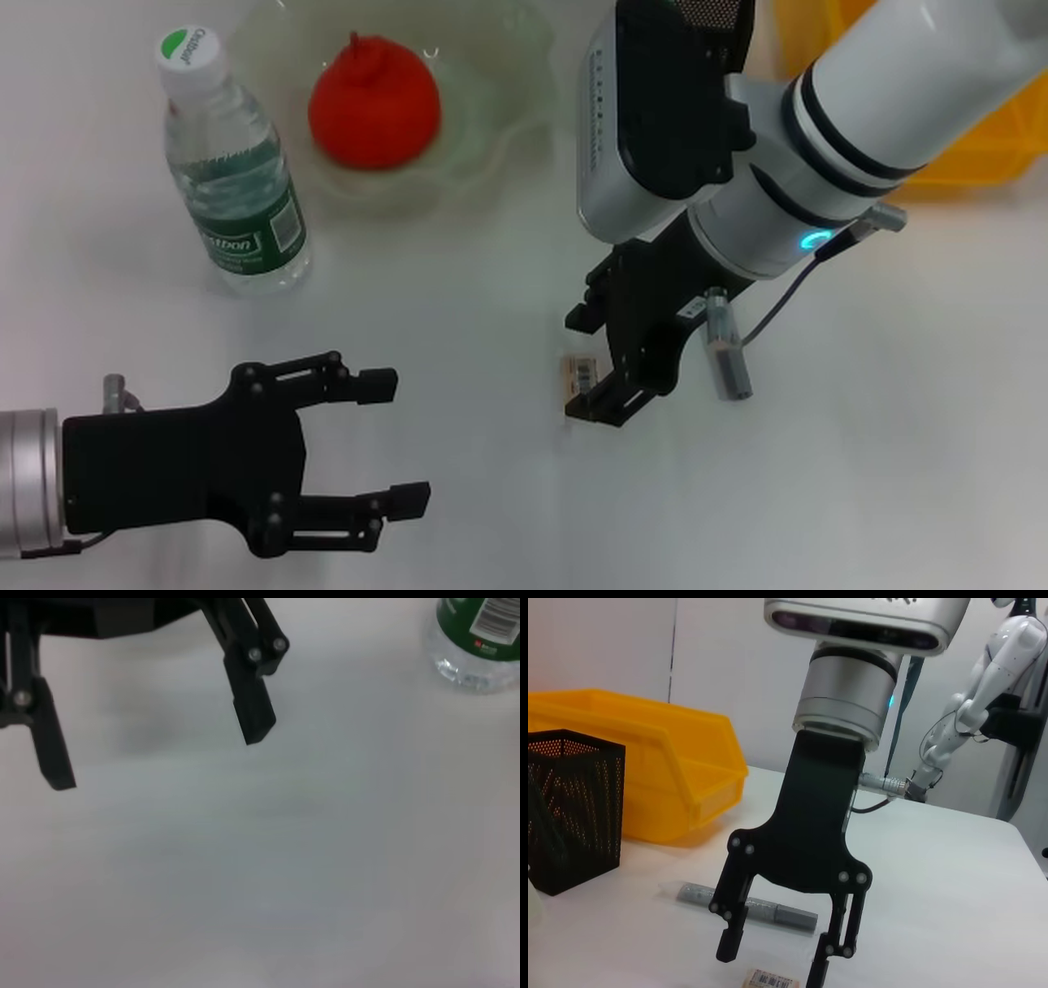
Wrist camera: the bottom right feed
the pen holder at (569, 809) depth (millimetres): 372
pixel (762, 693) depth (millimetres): 864
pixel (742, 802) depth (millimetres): 666
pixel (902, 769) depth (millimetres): 2502
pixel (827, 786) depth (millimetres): 258
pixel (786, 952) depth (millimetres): 356
